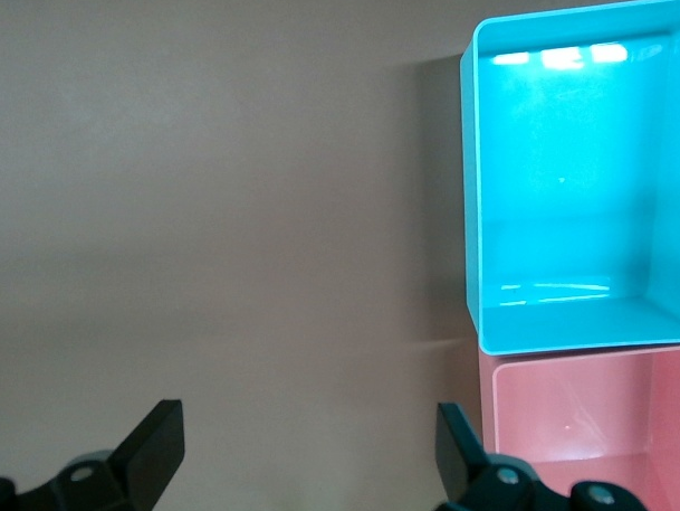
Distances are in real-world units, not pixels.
| direct distance the point at (296, 357)–the point at (24, 325) | 36.2cm. |
| blue bin position in the image | (470, 187) |
| the point at (532, 409) distance from lens | 56.5cm. |
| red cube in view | No. |
